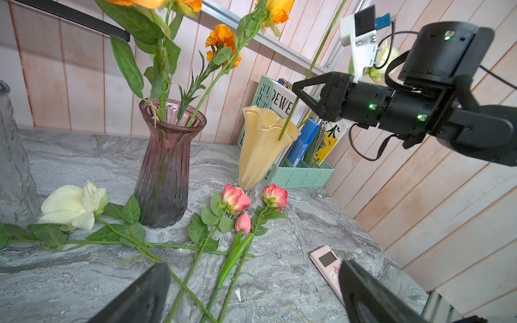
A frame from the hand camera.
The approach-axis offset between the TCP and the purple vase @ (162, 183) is 20.1 cm.
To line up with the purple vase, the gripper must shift left.
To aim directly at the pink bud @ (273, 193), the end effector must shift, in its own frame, down.
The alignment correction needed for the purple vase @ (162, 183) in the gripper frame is 15.6 cm to the left and 7.8 cm down.
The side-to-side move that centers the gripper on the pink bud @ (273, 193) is 5.6 cm to the right.
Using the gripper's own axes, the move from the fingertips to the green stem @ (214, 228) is 8.7 cm to the left, 20.8 cm down and 23.5 cm forward.
